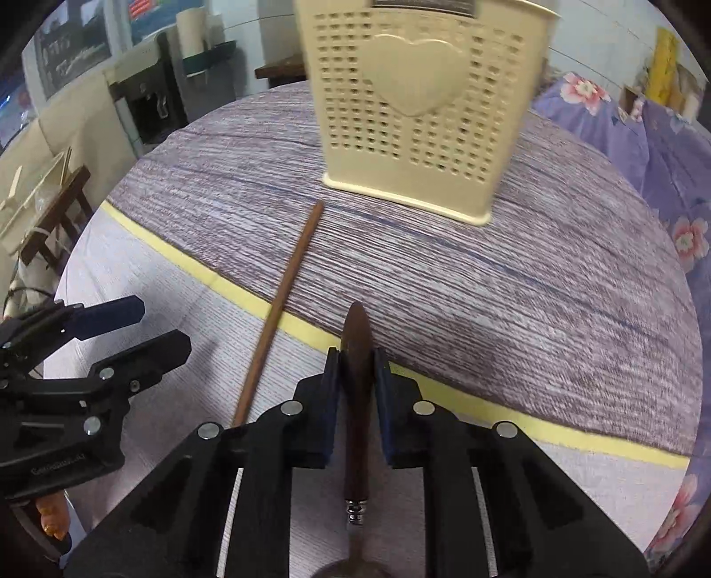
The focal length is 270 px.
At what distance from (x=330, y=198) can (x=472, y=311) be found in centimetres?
12.8

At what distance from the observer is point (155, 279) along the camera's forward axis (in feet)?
0.531

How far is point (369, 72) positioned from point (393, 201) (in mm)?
96

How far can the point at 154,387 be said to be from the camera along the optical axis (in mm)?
120

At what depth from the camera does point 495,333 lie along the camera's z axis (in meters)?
0.135

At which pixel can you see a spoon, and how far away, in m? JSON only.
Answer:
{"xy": [357, 422], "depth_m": 0.106}

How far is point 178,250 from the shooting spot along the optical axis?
17.7cm

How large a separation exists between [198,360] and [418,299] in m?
0.128

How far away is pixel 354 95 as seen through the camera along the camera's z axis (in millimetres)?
132

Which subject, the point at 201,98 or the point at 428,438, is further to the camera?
the point at 201,98

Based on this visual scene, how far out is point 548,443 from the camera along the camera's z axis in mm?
97

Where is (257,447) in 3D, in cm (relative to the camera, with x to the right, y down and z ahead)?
(-2.7, 4.3, 6.1)

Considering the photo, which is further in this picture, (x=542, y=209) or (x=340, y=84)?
(x=542, y=209)

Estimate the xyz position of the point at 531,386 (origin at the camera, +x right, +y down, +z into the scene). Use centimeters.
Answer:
(9.3, 5.3, 11.6)

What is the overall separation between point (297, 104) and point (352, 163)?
24.1cm

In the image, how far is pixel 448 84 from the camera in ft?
0.347

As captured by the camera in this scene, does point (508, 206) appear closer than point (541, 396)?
No

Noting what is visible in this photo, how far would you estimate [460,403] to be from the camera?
0.116 meters
